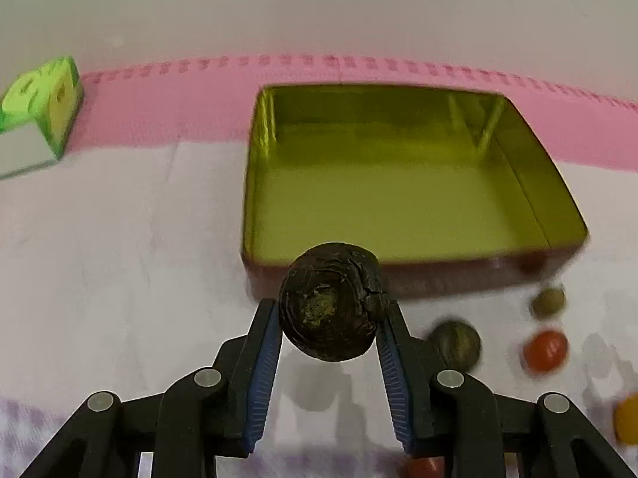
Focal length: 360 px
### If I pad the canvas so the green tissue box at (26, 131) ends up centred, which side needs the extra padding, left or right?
left

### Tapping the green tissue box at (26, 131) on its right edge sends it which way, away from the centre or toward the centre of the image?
away from the centre

